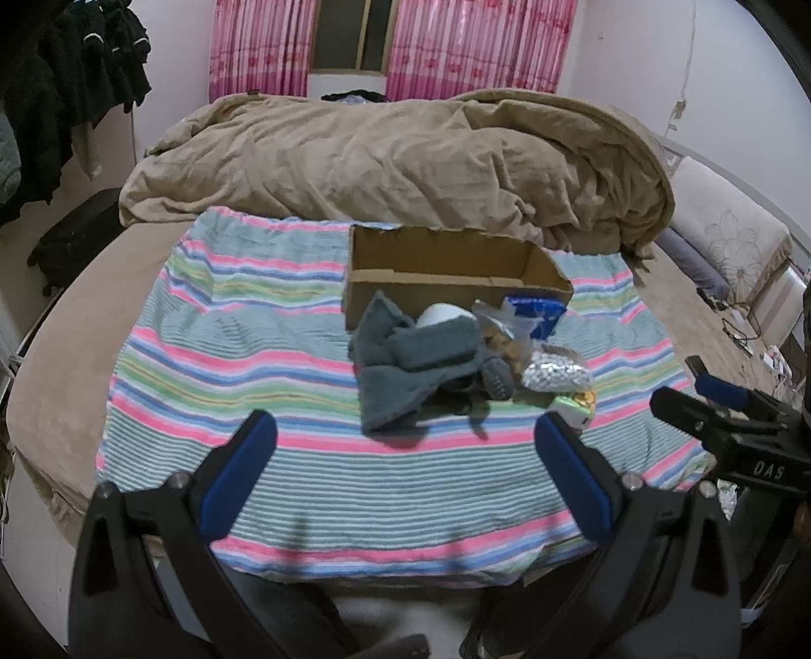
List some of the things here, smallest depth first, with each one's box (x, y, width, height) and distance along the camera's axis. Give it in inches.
- gray cloth: [350, 291, 143, 141]; 9.2 in
- clear plastic bag: [521, 341, 74, 52]; 10.4 in
- clear plastic bag: [471, 301, 66, 76]; 11.6 in
- blue snack bag: [502, 296, 64, 44]; 12.2 in
- striped blanket: [97, 208, 606, 379]; 12.3 in
- cardboard box: [343, 226, 230, 104]; 16.2 in
- brown blanket: [121, 90, 554, 163]; 18.4 in

